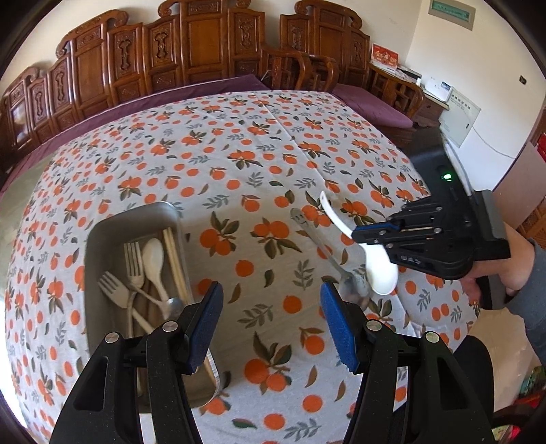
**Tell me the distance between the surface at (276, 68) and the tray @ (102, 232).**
1022 mm

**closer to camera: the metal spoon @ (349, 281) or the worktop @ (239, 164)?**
the metal spoon

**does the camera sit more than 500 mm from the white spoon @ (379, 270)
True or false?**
false

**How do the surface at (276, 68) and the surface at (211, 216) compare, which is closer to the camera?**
the surface at (211, 216)

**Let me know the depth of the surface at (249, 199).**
295 mm

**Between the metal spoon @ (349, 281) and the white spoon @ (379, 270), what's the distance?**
40 mm

